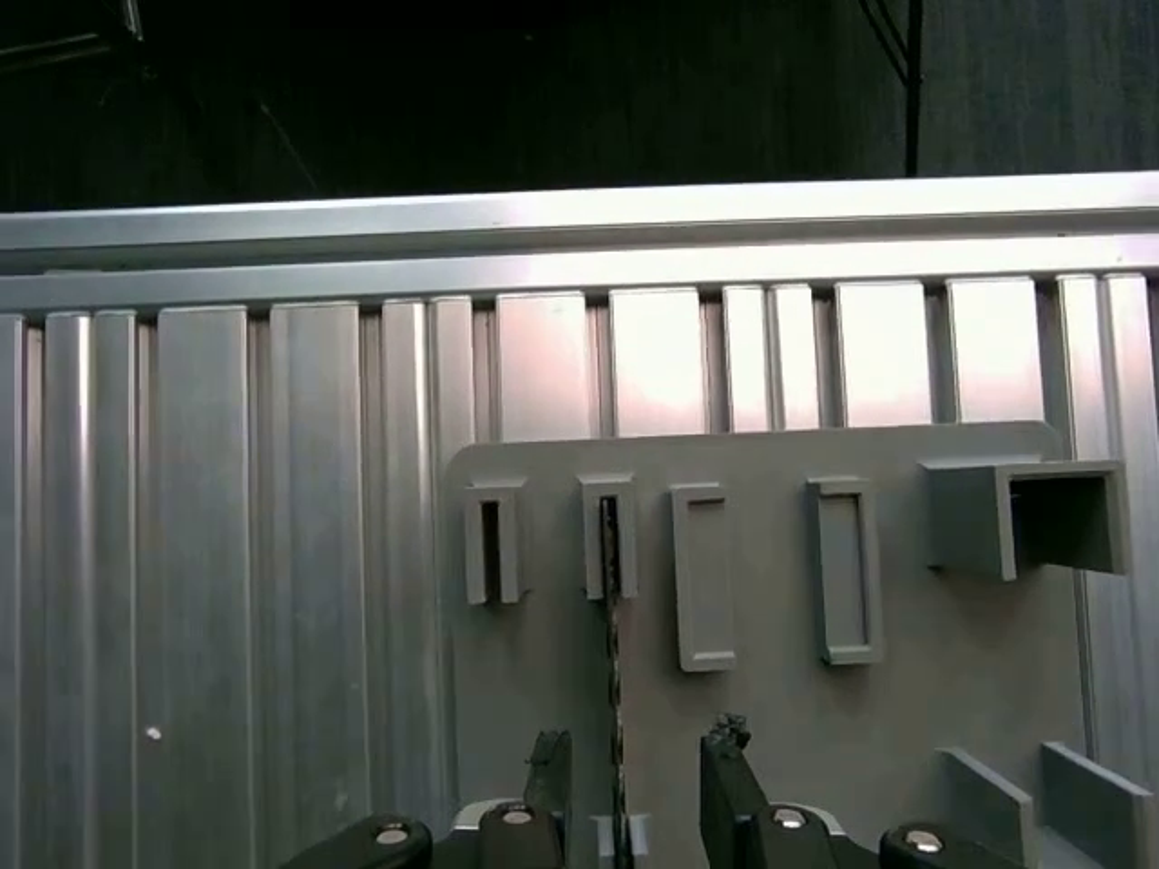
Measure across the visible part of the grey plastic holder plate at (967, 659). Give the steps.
Physical size ~ 21.1 cm
Edge pixels: (452, 661), (1077, 634)
Apparent size = sqrt((1077 - 452)**2 + (661 - 634)**2) = 626 px
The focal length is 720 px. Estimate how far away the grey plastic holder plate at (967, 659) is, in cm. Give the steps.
Distance from the camera = focal length * physical size / apparent size = 720 * 21.1 / 626 = 24.3 cm
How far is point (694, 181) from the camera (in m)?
1.090
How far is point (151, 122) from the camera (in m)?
1.102
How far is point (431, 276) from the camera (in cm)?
25.0
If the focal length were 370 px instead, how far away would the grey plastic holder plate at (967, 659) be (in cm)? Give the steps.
Distance from the camera = focal length * physical size / apparent size = 370 * 21.1 / 626 = 12.5 cm
